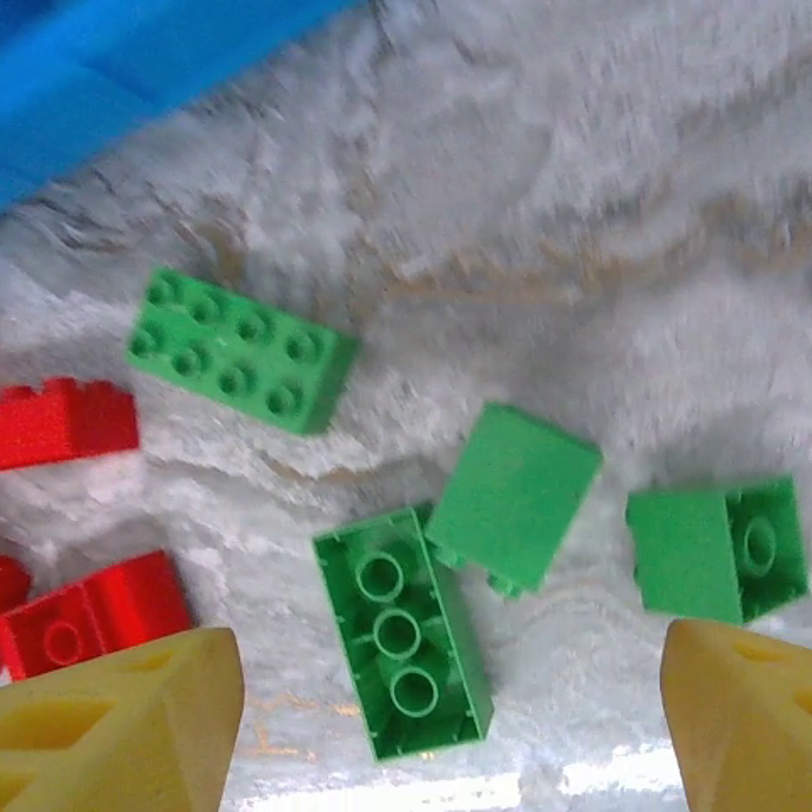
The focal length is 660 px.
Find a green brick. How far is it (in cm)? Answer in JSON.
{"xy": [719, 550], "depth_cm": 15.4}
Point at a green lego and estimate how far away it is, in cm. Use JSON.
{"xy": [234, 351], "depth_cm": 19.2}
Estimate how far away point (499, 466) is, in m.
0.16
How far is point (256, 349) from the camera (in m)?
0.19
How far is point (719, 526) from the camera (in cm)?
15.3
